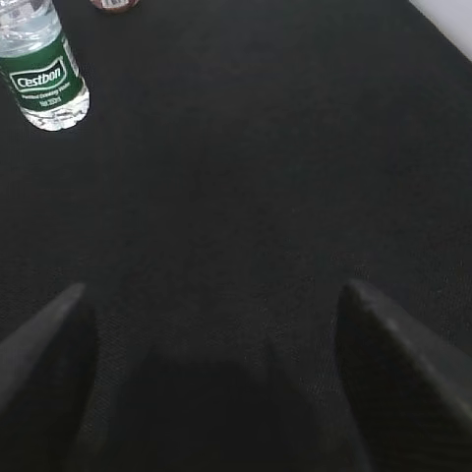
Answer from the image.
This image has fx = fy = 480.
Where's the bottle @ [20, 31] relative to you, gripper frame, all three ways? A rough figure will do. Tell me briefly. 13 cm to the left, 5 cm up and 27 cm forward.
